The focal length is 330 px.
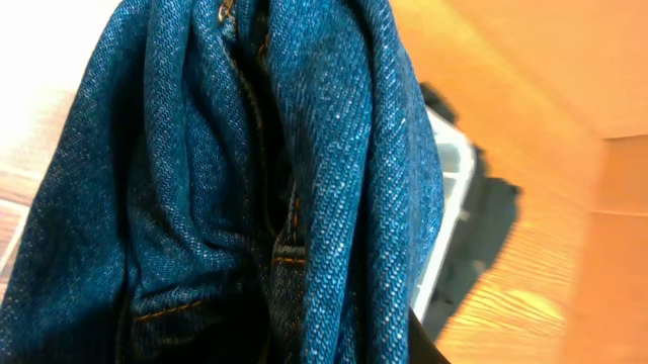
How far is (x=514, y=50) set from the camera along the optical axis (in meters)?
0.53

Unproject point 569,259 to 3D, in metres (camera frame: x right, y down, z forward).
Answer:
(0.525, 0.164, 0.702)

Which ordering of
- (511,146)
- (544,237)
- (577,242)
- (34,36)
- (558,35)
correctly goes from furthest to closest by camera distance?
(577,242), (544,237), (511,146), (558,35), (34,36)

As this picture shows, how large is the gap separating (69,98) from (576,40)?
621 mm

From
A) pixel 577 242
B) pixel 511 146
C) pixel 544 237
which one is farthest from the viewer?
pixel 577 242

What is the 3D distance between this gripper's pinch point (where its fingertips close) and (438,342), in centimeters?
49.9

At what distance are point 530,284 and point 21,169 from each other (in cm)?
76.4

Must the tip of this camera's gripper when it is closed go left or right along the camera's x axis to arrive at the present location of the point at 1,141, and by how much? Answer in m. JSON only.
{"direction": "left", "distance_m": 0.241}

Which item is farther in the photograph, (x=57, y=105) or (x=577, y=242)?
(x=577, y=242)

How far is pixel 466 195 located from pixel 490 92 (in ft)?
0.66

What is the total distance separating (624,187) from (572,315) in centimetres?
30.3

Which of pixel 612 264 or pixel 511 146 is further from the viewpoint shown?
pixel 612 264

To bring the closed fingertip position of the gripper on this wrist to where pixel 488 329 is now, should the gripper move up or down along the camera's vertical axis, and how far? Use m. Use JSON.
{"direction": "down", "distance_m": 0.223}

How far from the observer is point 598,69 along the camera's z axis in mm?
510

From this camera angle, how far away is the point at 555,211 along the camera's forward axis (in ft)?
2.16

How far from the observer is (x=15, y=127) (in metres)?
0.25

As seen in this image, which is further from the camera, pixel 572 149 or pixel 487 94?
pixel 572 149

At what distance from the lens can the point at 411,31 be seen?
0.43m

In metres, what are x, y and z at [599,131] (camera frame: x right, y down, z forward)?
(0.589, -0.111, 0.700)

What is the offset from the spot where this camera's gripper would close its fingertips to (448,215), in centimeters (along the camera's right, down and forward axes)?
(11.1, -0.4, 20.0)

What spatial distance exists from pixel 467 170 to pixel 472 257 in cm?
23.1

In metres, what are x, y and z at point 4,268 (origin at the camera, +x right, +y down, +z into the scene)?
(-0.244, 0.065, 0.247)

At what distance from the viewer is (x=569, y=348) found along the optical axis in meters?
0.71

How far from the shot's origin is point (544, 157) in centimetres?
62.2

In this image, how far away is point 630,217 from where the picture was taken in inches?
27.05

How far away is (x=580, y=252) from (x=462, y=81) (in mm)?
532

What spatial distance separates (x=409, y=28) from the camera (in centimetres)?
43.2
